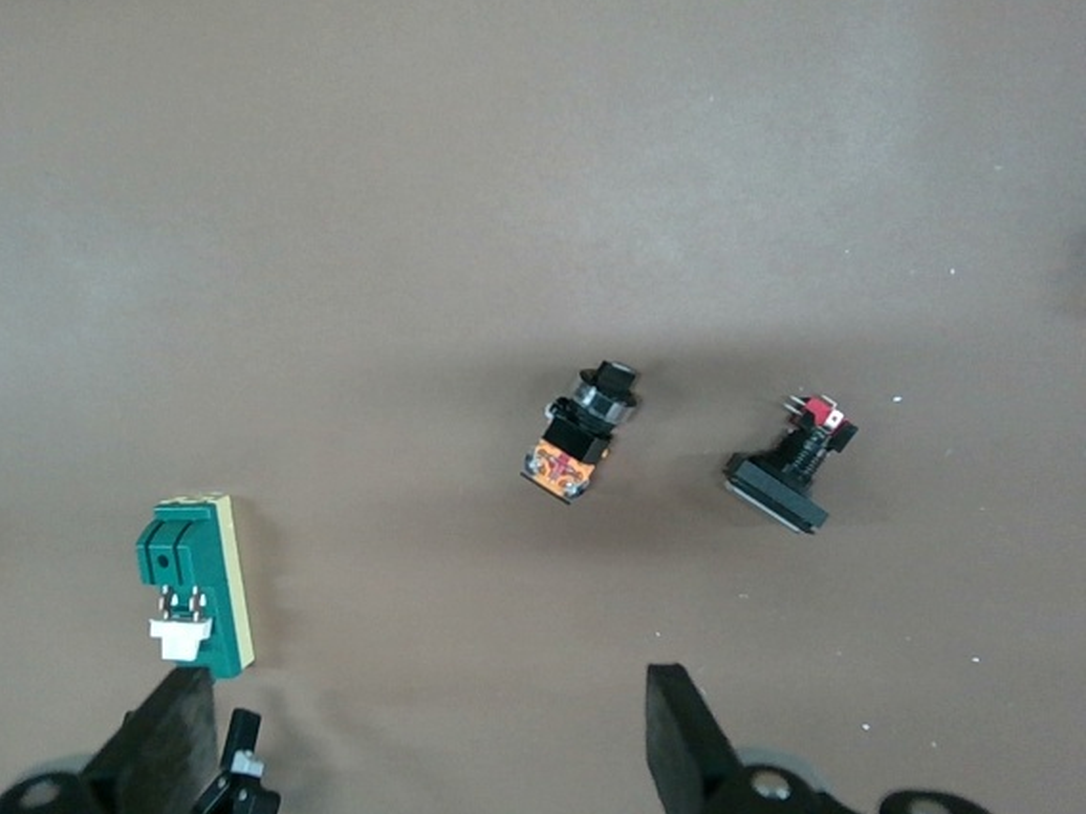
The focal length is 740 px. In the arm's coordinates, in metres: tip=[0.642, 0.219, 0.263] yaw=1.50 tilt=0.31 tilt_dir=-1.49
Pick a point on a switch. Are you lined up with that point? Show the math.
Switch: pixel (192, 579)
Going straight down, the gripper lands at: (594, 460)
Offset right in the image ≈ -0.244 m
Offset up in the image ≈ -0.082 m
Image right, in the arm's axes = (cos(yaw), sin(yaw)) = (cos(1.50), sin(1.50)) = (0.071, 0.997)
Image up, in the arm's axes = (-sin(yaw), cos(yaw)) = (-0.997, 0.071)
Move = offset right × image right + offset up × image up = -0.244 × (0.071, 0.997) + (-0.082) × (-0.997, 0.071) = (0.064, -0.249) m
New position = tip + move = (0.642, 0.219) + (0.064, -0.249) = (0.706, -0.030) m
Distance to move = √(0.064² + (-0.249)²) = 0.257 m
Lined up (within 0.02 m)? 0.257 ≥ 0.02, so no
